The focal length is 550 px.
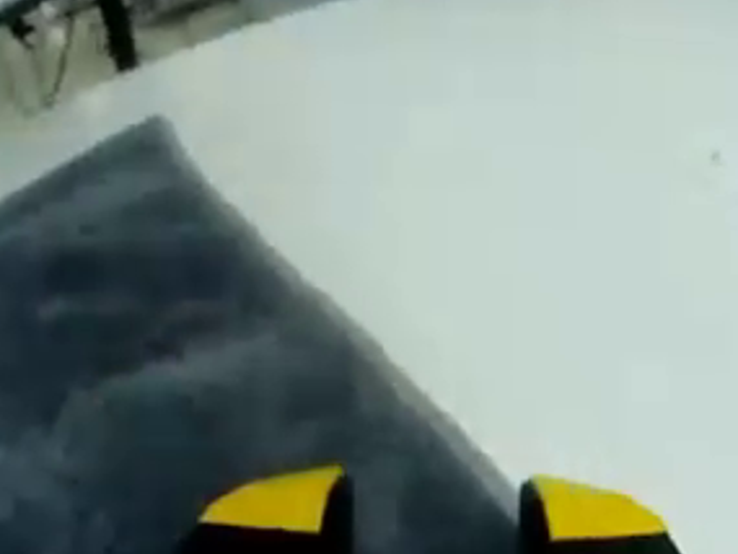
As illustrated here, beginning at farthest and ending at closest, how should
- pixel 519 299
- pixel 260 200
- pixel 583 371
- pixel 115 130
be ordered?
pixel 115 130
pixel 260 200
pixel 519 299
pixel 583 371

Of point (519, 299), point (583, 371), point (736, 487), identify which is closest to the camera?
point (736, 487)

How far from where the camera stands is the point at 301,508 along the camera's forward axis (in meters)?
0.09

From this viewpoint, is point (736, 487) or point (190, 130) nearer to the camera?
point (736, 487)

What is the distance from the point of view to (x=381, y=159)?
30.0 centimetres

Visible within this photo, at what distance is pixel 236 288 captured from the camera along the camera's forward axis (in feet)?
0.74

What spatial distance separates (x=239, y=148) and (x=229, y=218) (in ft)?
0.26

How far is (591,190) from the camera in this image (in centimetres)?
25.7

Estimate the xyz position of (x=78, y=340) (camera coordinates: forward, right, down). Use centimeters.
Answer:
(21.0, -12.4, 2.9)

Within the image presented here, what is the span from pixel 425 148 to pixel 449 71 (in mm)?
120

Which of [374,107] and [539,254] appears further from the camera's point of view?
[374,107]

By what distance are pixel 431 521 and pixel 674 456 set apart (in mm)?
80

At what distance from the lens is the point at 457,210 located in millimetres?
257

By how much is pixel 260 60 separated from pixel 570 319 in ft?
1.22

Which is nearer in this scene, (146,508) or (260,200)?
(146,508)

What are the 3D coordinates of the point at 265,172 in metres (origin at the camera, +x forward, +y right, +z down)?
(0.304, -0.059, -0.059)

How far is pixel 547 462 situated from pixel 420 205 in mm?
144

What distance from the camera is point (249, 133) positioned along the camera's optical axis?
1.130ft

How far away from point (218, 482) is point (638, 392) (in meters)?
0.14

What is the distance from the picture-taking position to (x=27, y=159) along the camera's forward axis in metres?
0.37

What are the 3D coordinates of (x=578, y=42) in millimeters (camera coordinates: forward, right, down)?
(420, 180, -202)

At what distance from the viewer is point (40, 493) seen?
6.14 inches

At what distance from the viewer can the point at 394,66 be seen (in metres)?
0.41
